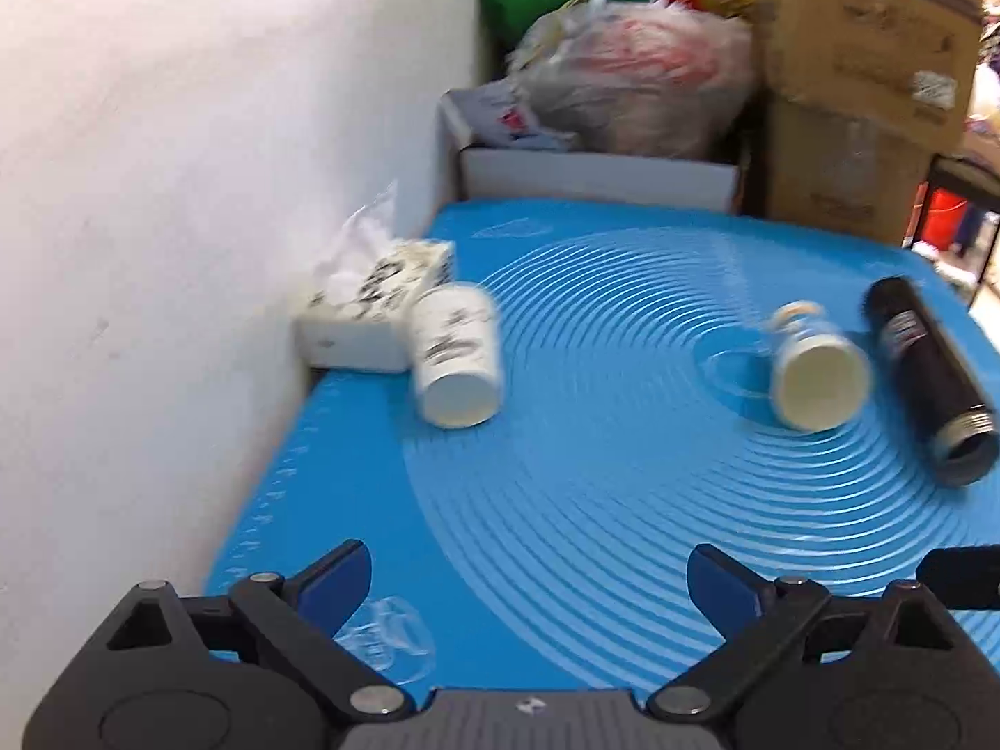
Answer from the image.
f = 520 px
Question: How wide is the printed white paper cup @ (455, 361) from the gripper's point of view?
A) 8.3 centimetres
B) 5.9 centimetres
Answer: B)

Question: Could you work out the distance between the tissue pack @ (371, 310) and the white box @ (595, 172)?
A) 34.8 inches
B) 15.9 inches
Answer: B)

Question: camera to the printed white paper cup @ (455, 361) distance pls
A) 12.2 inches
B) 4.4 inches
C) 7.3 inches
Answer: A)

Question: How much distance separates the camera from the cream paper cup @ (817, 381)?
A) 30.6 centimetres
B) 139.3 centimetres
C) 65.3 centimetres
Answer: A)

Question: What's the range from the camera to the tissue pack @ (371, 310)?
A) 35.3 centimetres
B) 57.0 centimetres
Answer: A)

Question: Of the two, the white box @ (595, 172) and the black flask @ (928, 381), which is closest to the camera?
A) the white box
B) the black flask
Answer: B)

